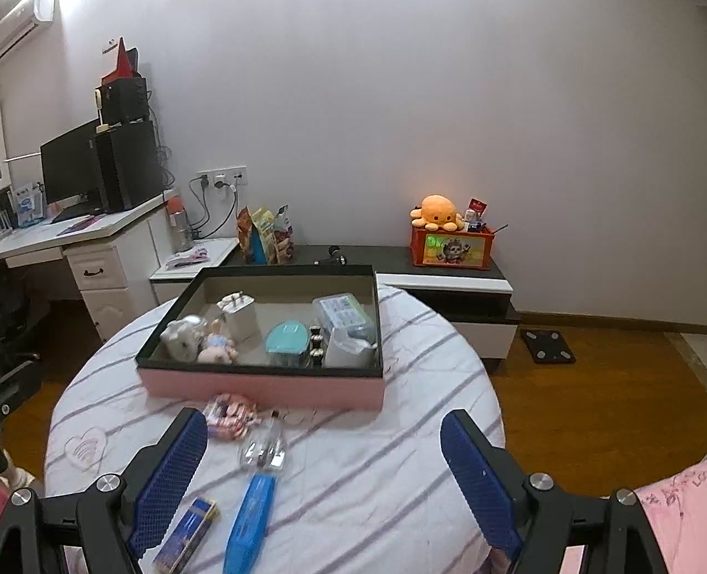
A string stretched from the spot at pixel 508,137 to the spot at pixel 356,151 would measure 68 cm.
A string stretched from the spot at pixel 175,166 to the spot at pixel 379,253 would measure 105 cm.
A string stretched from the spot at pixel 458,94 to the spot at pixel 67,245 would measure 172 cm.
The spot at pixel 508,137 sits 129 cm from the camera.
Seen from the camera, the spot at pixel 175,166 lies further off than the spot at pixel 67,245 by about 38 cm.
